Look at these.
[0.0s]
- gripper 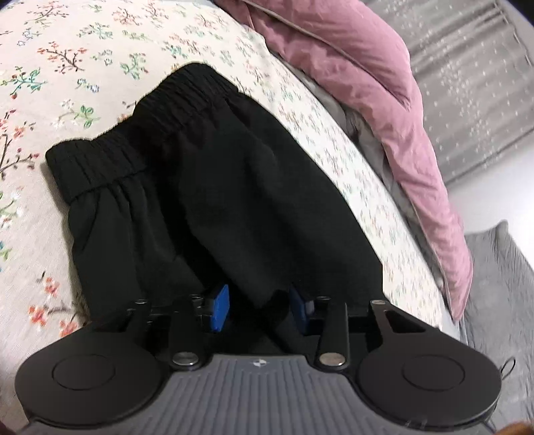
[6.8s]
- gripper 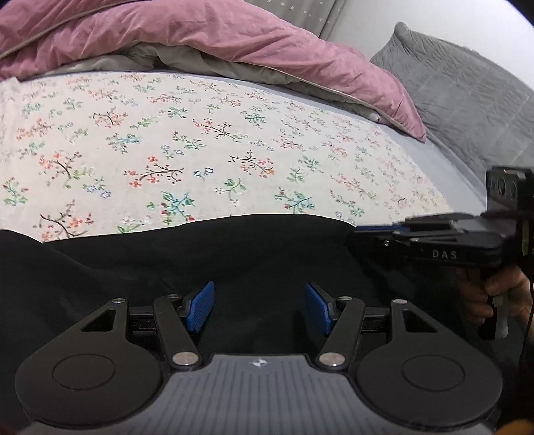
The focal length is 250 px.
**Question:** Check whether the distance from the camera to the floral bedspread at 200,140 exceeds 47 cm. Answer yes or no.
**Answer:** no

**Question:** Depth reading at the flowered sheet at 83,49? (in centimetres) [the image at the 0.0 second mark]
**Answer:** 14.8

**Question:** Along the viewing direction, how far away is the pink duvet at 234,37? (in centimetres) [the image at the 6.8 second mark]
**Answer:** 45.5

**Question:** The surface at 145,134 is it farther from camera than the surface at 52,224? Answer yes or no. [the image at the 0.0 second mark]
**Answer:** yes

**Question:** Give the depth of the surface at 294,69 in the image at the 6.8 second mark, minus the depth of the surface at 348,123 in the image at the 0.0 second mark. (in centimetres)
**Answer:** -8.7

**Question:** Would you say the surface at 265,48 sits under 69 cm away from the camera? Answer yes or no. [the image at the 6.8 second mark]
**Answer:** yes

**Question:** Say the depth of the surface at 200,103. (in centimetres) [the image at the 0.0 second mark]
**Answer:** 15.6

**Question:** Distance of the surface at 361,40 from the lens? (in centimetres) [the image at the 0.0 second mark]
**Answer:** 50.3

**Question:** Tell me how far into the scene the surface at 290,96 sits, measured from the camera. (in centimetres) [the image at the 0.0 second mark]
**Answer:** 43.2

